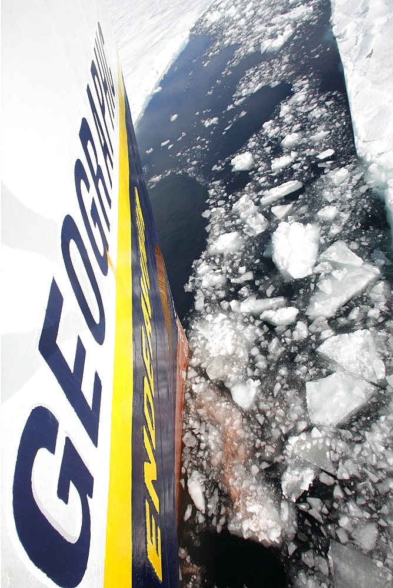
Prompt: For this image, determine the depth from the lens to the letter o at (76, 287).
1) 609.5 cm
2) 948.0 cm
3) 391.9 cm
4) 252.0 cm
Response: 4) 252.0 cm

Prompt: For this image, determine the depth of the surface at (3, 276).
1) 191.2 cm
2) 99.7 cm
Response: 1) 191.2 cm

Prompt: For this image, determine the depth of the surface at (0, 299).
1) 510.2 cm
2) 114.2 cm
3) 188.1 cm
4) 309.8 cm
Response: 3) 188.1 cm

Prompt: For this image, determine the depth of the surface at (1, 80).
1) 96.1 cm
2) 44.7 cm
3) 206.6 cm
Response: 3) 206.6 cm

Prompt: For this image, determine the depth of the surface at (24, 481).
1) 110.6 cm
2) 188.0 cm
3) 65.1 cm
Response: 2) 188.0 cm

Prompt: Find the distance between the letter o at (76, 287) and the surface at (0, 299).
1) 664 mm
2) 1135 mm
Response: 1) 664 mm

